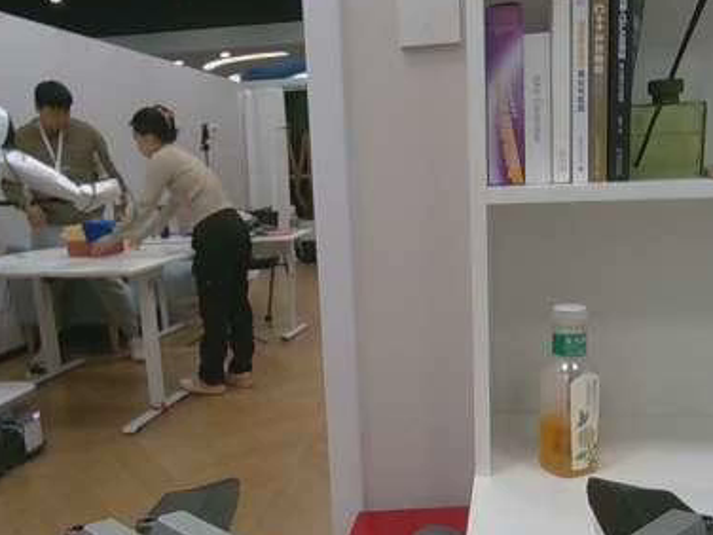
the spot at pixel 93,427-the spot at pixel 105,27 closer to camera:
the spot at pixel 93,427
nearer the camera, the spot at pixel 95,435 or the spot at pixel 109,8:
the spot at pixel 95,435
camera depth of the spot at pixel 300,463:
2.83 m
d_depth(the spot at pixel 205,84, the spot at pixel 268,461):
3.60 m
